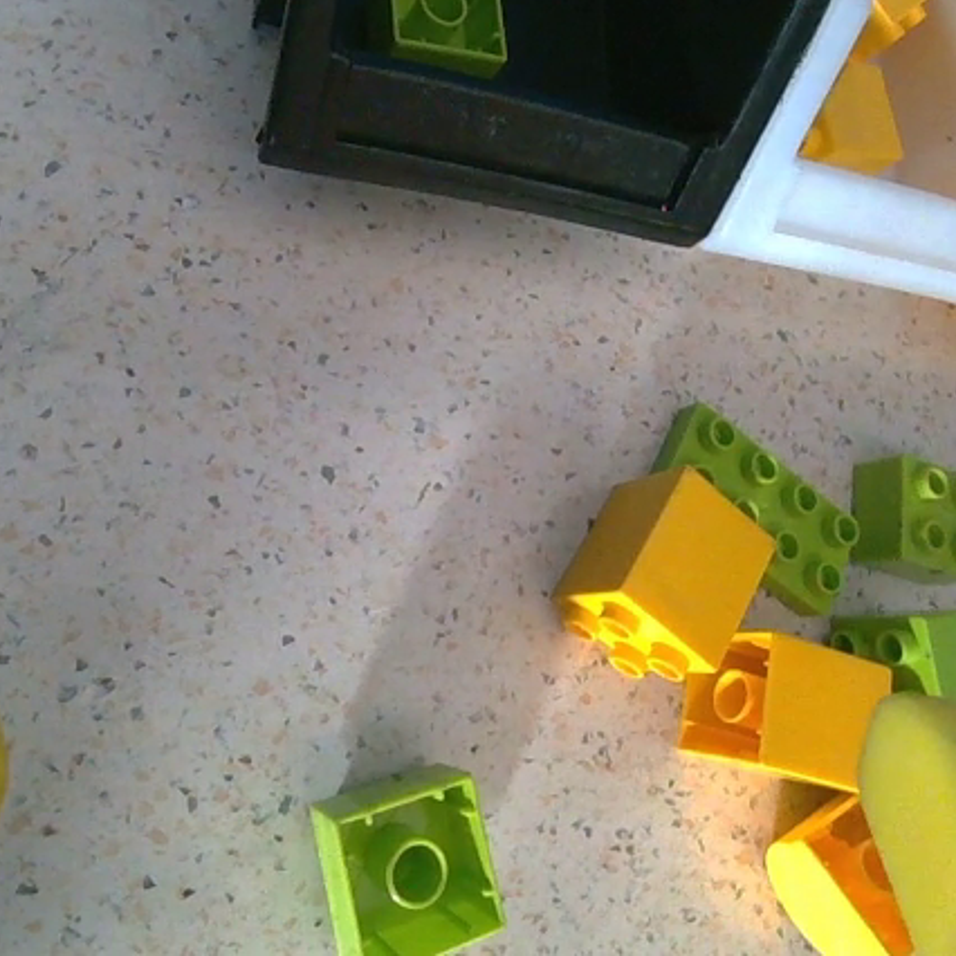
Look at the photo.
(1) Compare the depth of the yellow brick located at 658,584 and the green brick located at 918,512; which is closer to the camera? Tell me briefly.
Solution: That's the yellow brick.
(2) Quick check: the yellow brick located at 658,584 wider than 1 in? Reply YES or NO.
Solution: YES
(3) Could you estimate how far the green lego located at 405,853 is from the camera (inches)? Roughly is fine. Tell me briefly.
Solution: I'd estimate 7 in.
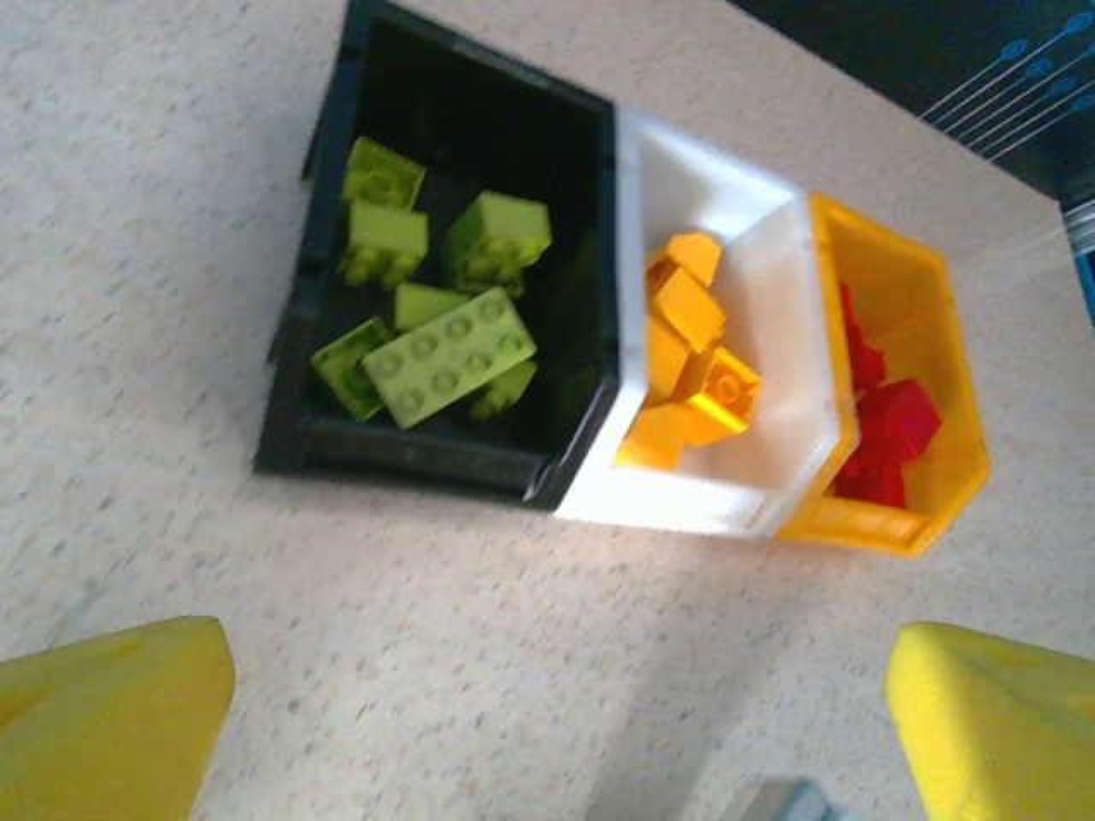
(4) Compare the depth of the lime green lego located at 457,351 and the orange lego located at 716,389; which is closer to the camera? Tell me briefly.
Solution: That's the lime green lego.
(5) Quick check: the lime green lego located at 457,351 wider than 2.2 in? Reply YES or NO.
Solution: NO
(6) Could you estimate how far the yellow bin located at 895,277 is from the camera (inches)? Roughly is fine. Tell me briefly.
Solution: I'd estimate 16 in.
